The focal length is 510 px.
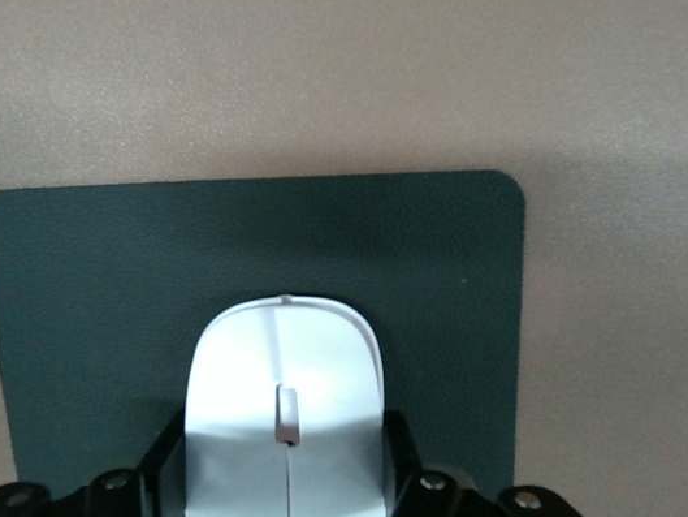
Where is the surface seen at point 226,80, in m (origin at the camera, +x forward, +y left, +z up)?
(0.141, 0.033, 0.050)

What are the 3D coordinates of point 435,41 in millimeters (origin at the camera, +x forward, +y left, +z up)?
(143, -25, 61)

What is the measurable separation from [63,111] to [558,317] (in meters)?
0.160

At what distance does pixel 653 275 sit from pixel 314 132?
0.371 feet

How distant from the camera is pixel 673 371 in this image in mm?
166

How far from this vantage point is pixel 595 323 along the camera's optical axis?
0.161 metres

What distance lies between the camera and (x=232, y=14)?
138 millimetres

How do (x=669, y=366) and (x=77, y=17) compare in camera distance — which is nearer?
(x=77, y=17)

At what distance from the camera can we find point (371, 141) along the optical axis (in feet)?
0.481

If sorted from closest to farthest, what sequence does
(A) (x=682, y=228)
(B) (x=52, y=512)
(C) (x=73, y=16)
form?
1. (B) (x=52, y=512)
2. (C) (x=73, y=16)
3. (A) (x=682, y=228)

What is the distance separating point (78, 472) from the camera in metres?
0.159

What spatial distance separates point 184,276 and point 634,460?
159 mm

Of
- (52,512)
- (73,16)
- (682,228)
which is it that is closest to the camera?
(52,512)

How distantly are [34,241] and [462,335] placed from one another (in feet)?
0.436

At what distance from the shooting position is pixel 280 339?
14.5 centimetres

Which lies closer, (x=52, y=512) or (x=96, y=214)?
(x=52, y=512)

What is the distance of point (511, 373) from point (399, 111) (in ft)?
0.289

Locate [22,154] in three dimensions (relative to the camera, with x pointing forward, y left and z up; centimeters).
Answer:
(14.1, 9.3, 3.0)

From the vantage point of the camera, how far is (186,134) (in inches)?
5.63

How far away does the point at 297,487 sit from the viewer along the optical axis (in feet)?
0.479

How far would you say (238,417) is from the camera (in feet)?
0.473

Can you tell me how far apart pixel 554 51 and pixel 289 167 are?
8.2cm
